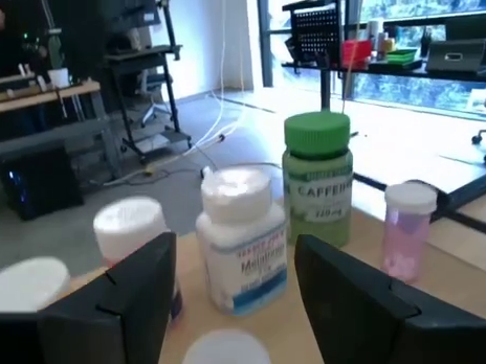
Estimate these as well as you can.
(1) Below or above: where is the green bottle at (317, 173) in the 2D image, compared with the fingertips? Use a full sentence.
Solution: In the 2D image, the green bottle at (317, 173) is above the fingertips.
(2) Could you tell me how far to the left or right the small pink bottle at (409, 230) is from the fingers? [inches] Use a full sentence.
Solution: The side offset from the fingertips to the small pink bottle at (409, 230) works out to 4.3in right.
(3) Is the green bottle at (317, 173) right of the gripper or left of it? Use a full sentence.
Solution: Relative to the end effector, the green bottle at (317, 173) falls on the right.
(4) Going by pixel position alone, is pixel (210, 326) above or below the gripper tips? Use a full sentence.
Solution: In the image, pixel (210, 326) is below the gripper tips.
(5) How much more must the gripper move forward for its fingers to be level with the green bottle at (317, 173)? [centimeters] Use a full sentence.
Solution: The gripper's remaining advance to be level with the green bottle at (317, 173) is 12.4cm.
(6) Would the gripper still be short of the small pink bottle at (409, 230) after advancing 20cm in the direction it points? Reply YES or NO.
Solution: NO
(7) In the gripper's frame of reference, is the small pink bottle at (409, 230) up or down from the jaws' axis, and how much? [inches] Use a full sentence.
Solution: The gripper's vertical error to the small pink bottle at (409, 230), expressed in its own frame, is 1.4in down.
